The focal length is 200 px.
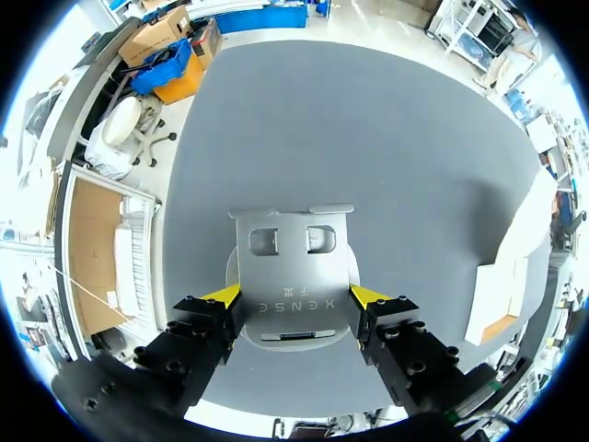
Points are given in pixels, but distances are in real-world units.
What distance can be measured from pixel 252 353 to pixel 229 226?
0.556ft

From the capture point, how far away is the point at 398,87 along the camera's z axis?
0.852ft

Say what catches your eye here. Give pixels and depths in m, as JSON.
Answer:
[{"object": "metal phone stand", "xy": [292, 271], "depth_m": 0.095}]

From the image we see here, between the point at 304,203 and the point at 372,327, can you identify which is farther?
the point at 304,203

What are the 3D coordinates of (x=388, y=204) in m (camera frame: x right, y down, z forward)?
(0.118, -0.015, 0.229)

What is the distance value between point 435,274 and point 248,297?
25.7 cm

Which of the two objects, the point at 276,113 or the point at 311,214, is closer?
the point at 311,214

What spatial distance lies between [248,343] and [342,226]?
0.205m

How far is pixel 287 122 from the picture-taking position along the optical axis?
24.6 centimetres

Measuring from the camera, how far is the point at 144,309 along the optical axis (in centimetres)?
82.2

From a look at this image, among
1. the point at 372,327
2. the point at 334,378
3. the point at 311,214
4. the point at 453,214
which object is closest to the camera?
the point at 372,327

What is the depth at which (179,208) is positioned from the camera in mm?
230

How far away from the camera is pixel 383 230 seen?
225mm

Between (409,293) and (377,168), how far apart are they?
173 mm

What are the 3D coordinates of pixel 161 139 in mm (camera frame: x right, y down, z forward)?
(-939, -535, 1040)

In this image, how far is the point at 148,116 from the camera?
101.1 cm

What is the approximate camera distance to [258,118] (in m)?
0.248

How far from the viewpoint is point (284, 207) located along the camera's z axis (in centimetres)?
22.9
